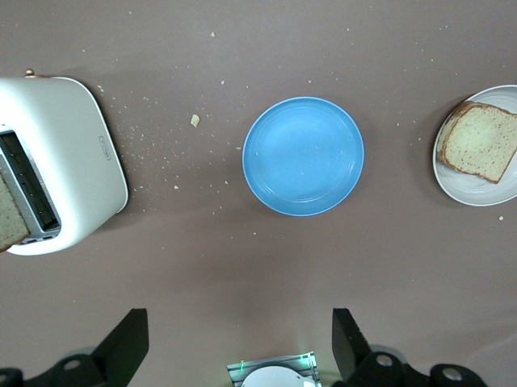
Should the end effector go left or right so it's aligned with the blue plate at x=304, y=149?
Right.

Guess how far the toaster is from the lens.
About 38.3 cm.

Please estimate how far the blue plate lies ahead of the gripper tips along its pointing axis.
About 36.9 cm.

